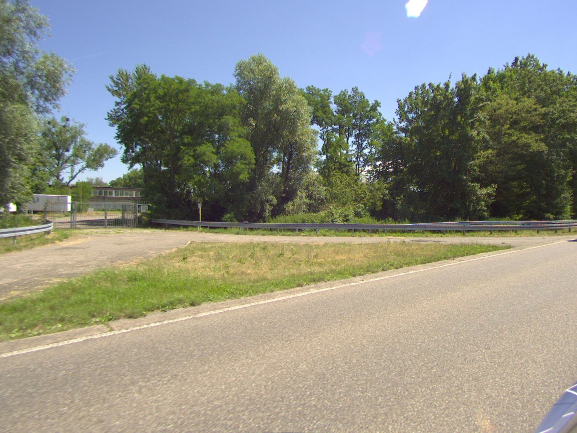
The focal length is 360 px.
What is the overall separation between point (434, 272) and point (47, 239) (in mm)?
16543

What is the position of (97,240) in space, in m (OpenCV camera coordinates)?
(-9.37, 1.13, 17.60)

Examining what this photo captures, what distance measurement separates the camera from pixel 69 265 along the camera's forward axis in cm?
983

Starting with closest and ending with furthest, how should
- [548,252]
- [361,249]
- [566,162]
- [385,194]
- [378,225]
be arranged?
1. [361,249]
2. [548,252]
3. [378,225]
4. [385,194]
5. [566,162]

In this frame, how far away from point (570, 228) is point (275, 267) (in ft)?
88.6

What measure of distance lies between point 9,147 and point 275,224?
51.1ft

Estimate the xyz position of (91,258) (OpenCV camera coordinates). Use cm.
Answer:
(-620, 127, 1132)

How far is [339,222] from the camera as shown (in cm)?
2226

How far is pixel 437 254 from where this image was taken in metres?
11.4

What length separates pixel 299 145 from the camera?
126 feet

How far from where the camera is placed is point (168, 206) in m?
34.4

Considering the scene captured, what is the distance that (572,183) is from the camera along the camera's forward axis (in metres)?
33.6

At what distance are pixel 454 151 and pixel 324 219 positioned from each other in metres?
10.3

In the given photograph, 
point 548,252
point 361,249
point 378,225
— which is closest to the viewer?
point 361,249

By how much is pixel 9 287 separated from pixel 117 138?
3959 centimetres

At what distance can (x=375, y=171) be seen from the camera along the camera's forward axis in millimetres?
49285

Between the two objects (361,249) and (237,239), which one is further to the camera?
(237,239)

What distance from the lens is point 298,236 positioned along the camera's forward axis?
20428mm

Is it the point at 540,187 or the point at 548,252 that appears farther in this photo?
the point at 540,187

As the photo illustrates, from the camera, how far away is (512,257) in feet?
36.9

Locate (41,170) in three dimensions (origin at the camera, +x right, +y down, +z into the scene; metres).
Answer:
(-52.49, -9.36, 76.22)

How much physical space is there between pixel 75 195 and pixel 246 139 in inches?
2361

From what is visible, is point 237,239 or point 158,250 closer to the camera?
point 158,250
